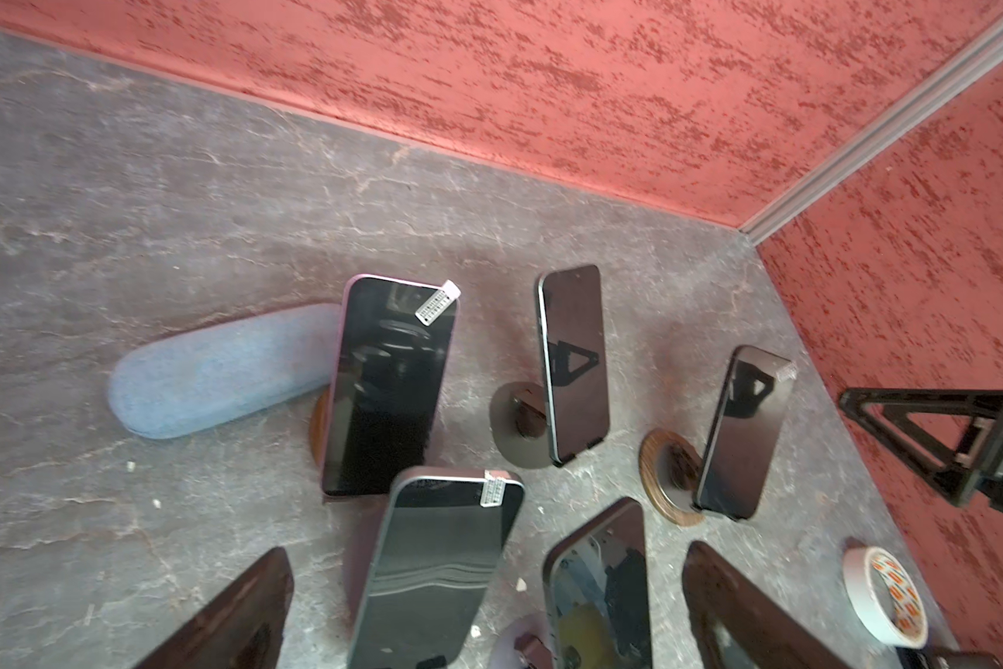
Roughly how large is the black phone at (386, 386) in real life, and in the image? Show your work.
True span ~ 14.4 cm
Edge pixels: (370, 494), (403, 281)
Apparent span = sqrt((403 - 370)**2 + (494 - 281)**2) = 216 px
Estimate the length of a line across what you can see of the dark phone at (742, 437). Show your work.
True span ~ 14.6 cm
Edge pixels: (720, 513), (768, 353)
Apparent span = sqrt((768 - 720)**2 + (513 - 353)**2) = 167 px
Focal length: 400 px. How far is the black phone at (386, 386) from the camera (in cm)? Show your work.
Distance = focal length * true span / apparent span = 400 * 14.4 / 216 = 26.7 cm
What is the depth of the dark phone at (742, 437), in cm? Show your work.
Distance = focal length * true span / apparent span = 400 * 14.6 / 167 = 35.0 cm
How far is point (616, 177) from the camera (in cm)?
64.4
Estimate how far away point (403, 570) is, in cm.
20.8
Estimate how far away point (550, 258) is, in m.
0.51
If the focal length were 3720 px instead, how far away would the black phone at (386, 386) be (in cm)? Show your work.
Distance = focal length * true span / apparent span = 3720 * 14.4 / 216 = 248.0 cm
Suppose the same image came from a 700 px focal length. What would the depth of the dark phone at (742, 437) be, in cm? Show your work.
Distance = focal length * true span / apparent span = 700 * 14.6 / 167 = 61.2 cm
